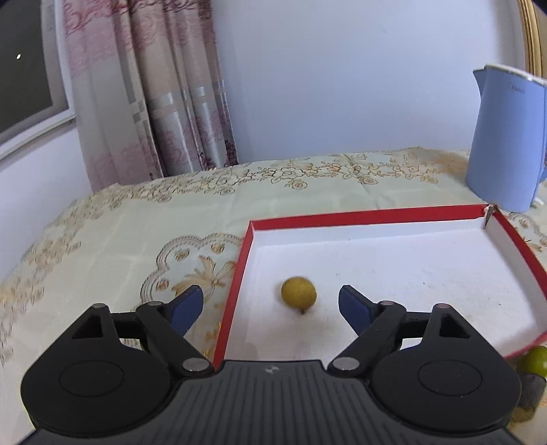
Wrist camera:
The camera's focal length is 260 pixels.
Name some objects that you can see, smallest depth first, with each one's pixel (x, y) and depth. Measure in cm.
- small yellow-brown fruit: [299, 293], 20.9 cm
- white tray with red rim: [418, 259], 24.3 cm
- pink patterned curtain: [150, 102], 69.3 cm

